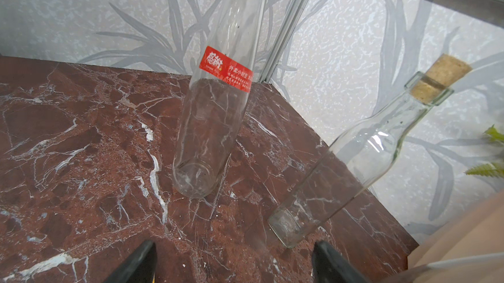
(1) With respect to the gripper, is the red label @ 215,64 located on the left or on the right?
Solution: left
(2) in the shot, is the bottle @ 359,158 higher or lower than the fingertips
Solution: higher
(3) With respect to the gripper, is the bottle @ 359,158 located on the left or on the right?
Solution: right
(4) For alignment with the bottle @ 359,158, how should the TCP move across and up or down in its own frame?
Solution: right: 13 cm / down: 2 cm
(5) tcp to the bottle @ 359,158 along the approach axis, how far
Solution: 11 cm
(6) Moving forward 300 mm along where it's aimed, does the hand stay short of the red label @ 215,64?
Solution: nope
